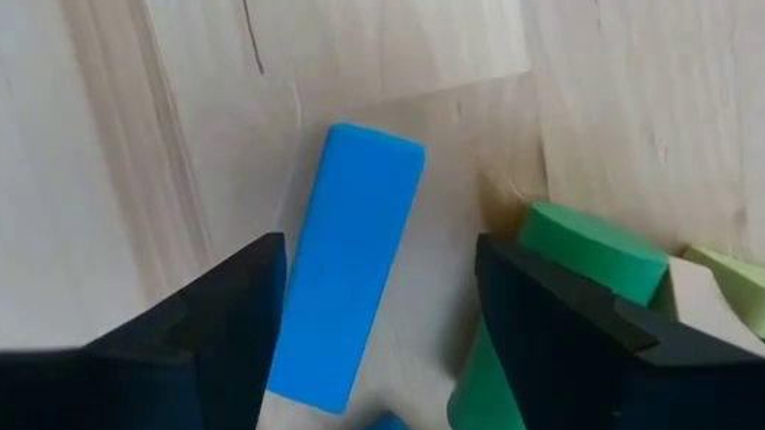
If the robot clears objects from right to left in the image, which does it pick first, the blue bar or the green block at [591, 257]?
=> the green block
If the green block at [591, 257] and the blue bar were packed into a tray keeping their left-to-right order from the photo, which end would the green block at [591, 257] go in, right or left?
=> right
